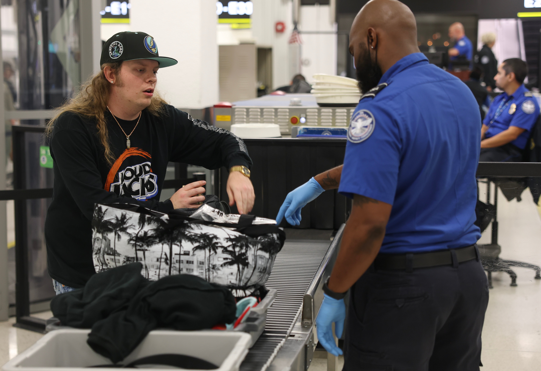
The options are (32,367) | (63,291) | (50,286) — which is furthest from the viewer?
(50,286)

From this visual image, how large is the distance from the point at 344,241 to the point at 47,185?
311 centimetres

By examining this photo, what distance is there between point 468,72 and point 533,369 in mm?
5482

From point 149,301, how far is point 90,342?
0.14m

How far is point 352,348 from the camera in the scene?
1436mm

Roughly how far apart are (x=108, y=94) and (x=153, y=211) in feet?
1.83

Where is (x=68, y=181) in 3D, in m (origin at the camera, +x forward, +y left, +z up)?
(1.54, 0.61, 0.01)

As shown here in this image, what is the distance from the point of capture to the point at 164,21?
12.5 ft

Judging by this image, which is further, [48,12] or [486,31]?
[486,31]

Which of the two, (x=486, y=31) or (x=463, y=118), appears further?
(x=486, y=31)

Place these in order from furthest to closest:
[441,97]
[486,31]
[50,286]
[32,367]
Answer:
[486,31] > [50,286] > [441,97] > [32,367]

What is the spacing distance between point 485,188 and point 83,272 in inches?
80.5

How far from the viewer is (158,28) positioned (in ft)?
12.6

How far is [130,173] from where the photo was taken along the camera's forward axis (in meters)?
1.67

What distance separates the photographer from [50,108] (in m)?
3.79

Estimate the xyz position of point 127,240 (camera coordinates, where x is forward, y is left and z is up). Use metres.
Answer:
(1.32, 0.37, -0.14)

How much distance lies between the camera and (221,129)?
2.03 meters

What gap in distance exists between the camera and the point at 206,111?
394cm

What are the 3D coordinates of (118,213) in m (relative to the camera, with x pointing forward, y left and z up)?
(1.33, 0.40, -0.07)

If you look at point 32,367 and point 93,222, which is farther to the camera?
point 93,222

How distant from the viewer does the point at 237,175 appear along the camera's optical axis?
1742mm

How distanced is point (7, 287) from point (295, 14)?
12.1 meters

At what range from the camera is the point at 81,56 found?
3760 millimetres
